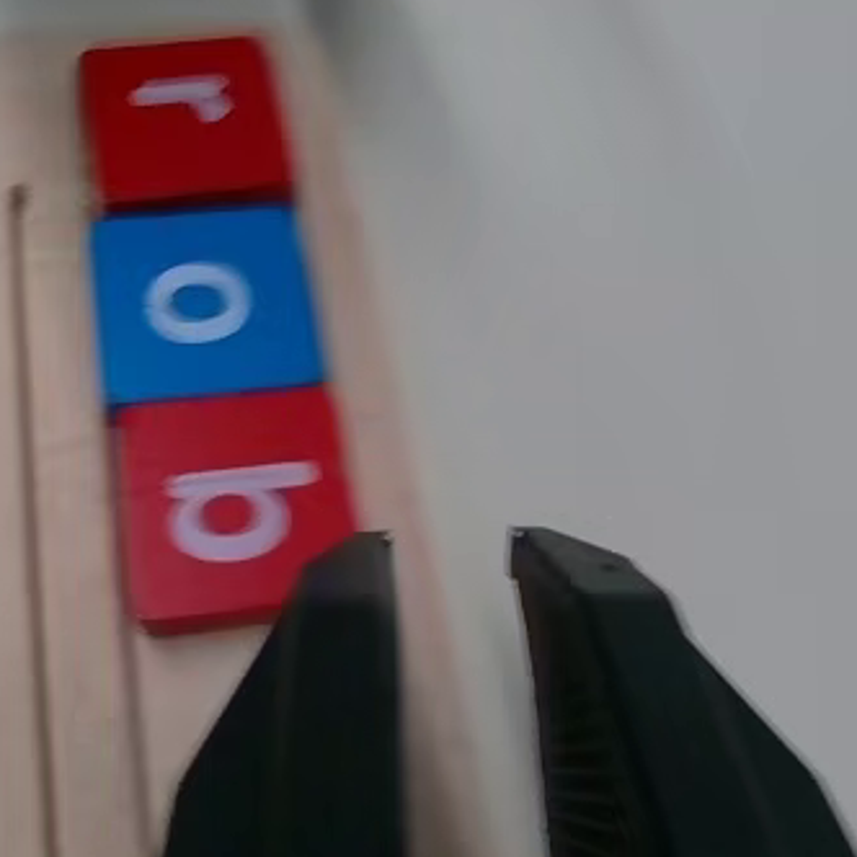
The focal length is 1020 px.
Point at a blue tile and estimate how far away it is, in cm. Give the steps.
Position in the image: (200, 290)
Opposite edges: (97, 314), (307, 290)
Apparent size = sqrt((307 - 97)^2 + (314 - 290)^2) = 211 px
Physical size ≈ 2.7 cm
Depth = focal length * physical size / apparent size = 1020 * 2.7 / 211 = 13.1 cm
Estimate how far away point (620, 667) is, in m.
0.07
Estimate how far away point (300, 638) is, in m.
0.08
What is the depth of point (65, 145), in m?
0.14
